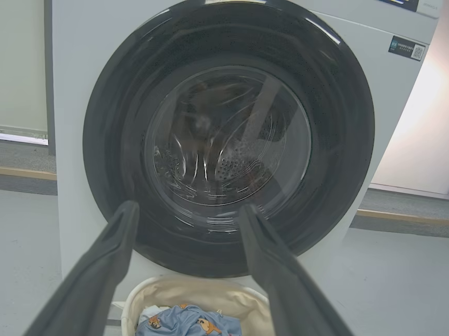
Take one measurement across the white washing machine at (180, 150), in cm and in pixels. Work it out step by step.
Real size ≈ 59.7 cm
Endpoints: (56, 150), (384, 150)
Size in the image = 384 - 56 = 328 px
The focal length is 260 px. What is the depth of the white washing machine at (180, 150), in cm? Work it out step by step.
Depth = focal length * real size / size in the image = 260 * 59.7 / 328 = 47.3 cm
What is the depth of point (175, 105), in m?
0.437
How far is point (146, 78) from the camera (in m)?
0.386
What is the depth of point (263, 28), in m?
0.355
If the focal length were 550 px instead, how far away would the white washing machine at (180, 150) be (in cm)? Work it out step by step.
Depth = focal length * real size / size in the image = 550 * 59.7 / 328 = 100.1 cm
